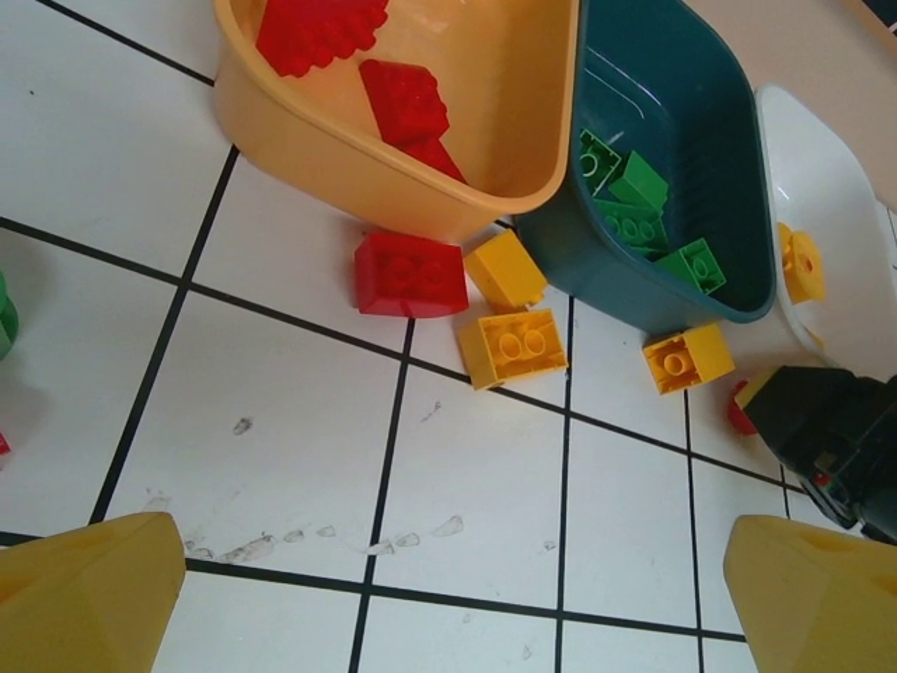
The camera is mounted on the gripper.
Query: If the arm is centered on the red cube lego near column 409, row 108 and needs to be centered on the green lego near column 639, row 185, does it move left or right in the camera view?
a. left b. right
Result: b
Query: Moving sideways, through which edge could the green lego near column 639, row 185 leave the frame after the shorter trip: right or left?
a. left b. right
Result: b
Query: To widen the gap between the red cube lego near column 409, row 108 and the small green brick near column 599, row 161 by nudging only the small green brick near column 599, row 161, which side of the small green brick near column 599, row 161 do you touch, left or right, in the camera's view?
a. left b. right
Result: a
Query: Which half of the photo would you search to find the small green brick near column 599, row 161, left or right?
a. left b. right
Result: b
